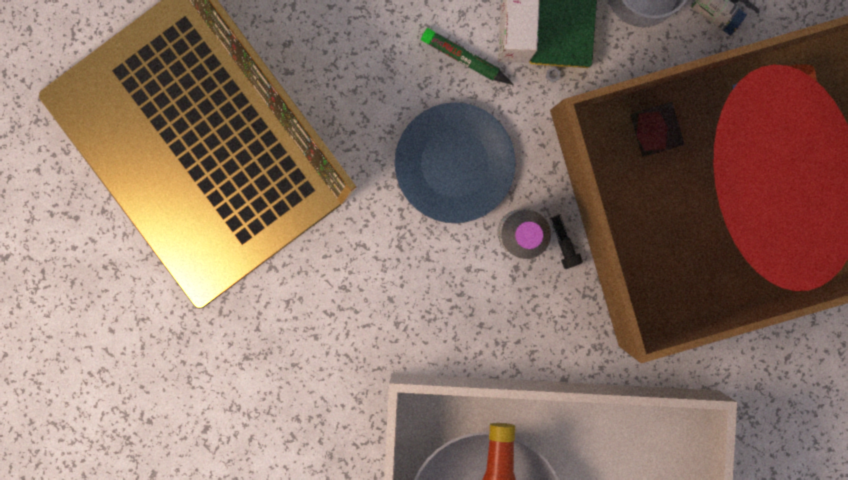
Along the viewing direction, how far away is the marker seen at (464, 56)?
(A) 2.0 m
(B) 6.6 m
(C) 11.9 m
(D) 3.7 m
A
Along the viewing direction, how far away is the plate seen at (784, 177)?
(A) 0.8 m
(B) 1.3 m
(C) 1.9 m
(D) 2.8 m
C
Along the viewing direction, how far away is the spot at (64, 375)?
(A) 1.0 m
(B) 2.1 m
B
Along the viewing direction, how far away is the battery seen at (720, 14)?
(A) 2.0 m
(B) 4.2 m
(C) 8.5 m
A
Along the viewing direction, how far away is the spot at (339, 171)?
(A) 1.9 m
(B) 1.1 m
A
